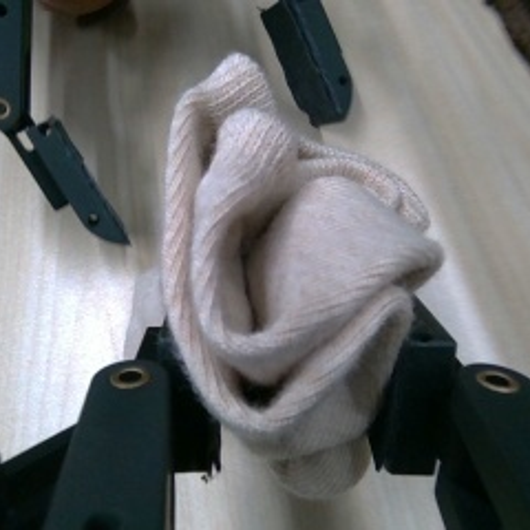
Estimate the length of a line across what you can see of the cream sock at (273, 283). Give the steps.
Real span ≈ 4.8 cm
Edges: (195, 382), (370, 163)
Span in the image = √((370 - 195)² + (382 - 163)²) = 280 px
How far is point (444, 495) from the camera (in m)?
0.072
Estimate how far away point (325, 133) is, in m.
0.169
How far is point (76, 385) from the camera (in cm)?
13.7
